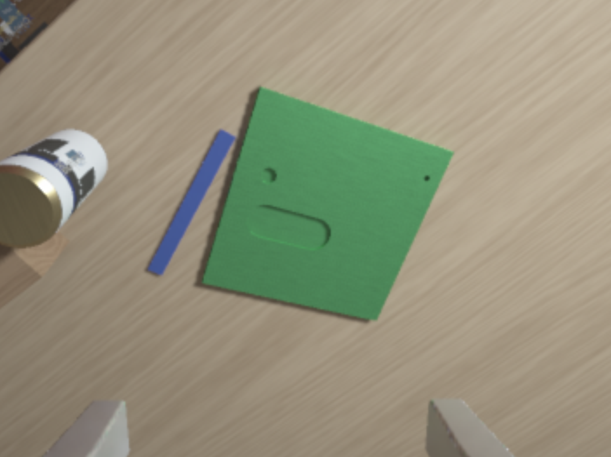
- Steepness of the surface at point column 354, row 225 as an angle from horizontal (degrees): 0
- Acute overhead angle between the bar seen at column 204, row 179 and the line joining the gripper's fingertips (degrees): 60
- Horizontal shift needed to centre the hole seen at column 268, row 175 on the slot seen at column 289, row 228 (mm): 56
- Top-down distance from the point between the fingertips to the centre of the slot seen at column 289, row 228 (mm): 94
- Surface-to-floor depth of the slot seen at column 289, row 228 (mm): 4
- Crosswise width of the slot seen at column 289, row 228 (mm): 34
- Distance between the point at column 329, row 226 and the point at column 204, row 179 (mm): 128
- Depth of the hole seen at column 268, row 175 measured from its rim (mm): 4
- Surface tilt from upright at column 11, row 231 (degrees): 90
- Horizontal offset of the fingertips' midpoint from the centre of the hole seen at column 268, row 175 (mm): 42
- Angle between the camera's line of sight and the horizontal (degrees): 66
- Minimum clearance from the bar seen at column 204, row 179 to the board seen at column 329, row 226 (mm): 7
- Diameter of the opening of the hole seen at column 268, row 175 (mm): 15
